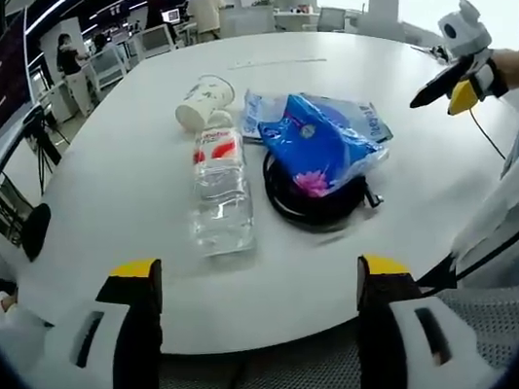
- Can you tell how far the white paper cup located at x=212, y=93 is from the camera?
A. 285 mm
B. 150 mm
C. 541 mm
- A. 285 mm
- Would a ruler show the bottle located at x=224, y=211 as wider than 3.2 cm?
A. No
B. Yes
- B. Yes
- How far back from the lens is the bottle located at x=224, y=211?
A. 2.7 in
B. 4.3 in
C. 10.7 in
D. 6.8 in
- D. 6.8 in
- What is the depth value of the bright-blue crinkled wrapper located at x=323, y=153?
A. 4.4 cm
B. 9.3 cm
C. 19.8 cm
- C. 19.8 cm
